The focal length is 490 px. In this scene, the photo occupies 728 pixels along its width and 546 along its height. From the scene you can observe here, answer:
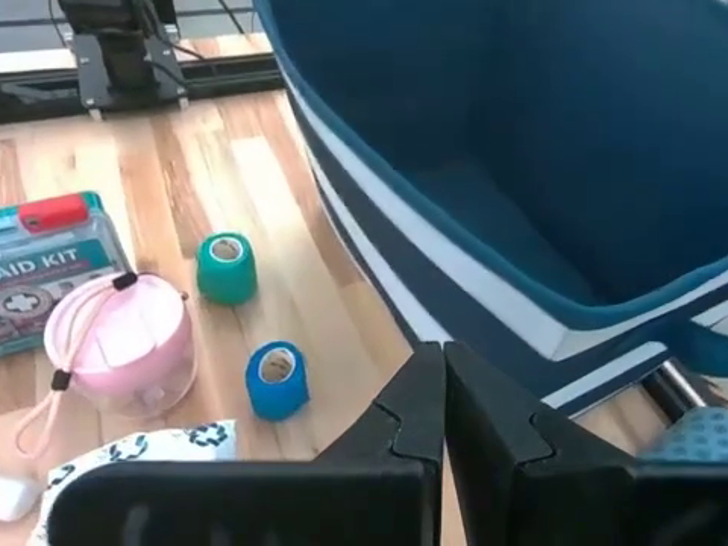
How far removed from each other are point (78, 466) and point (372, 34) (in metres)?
0.415

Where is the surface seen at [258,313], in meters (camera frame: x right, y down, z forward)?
(-0.099, 0.038, 0.473)

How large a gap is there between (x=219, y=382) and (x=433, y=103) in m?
0.357

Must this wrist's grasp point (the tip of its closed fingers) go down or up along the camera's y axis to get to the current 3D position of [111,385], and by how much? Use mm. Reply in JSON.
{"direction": "down", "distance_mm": 55}

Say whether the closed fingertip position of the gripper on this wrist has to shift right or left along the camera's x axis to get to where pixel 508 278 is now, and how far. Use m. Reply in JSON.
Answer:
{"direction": "right", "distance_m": 0.039}

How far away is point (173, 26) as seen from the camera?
2.639ft

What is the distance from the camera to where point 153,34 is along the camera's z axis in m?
0.740

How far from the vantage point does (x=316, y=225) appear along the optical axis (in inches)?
21.85

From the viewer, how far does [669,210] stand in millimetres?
387

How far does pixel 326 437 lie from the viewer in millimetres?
400

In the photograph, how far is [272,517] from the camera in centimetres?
3.7

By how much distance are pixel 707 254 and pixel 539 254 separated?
0.583ft

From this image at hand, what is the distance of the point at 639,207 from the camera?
0.415 metres

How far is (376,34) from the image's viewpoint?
46.0cm

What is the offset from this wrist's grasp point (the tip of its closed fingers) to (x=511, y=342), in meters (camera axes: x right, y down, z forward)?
(0.051, 0.013, 0.116)

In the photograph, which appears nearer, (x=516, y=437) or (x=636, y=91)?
(x=516, y=437)

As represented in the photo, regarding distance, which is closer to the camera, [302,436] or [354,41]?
[302,436]

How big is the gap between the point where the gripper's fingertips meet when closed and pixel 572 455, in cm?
5.1

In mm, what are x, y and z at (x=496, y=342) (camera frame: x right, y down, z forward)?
(65, 34, 239)

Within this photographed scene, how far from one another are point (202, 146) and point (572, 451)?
0.641 metres

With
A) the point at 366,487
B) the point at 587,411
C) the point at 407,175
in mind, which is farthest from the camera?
the point at 407,175

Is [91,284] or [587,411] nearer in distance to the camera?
[91,284]

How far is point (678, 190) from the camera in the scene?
1.235 feet

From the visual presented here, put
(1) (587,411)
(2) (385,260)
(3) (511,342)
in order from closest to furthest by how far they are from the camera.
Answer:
(3) (511,342), (2) (385,260), (1) (587,411)

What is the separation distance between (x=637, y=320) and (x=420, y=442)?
0.160 metres

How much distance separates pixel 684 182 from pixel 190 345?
40.2cm

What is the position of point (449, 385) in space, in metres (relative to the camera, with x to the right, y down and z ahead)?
(0.015, 0.020, 0.085)
